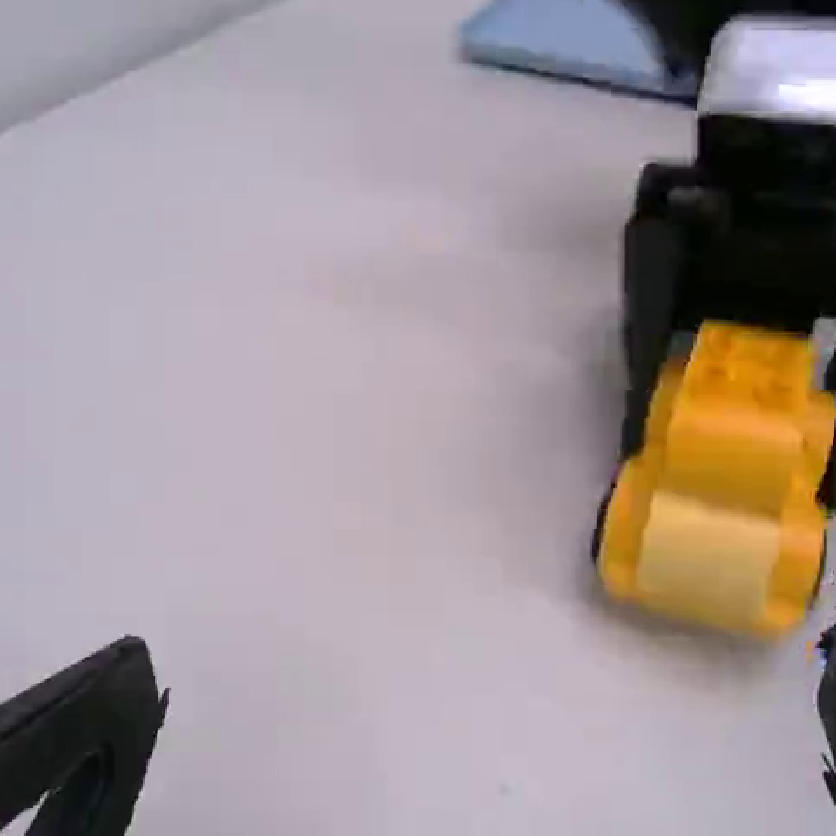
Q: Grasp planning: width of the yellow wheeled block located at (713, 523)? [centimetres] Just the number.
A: 5.0
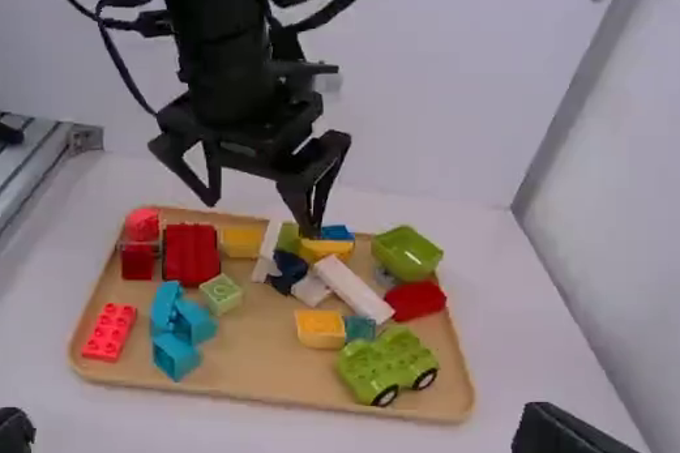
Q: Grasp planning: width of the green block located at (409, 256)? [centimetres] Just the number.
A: 7.5
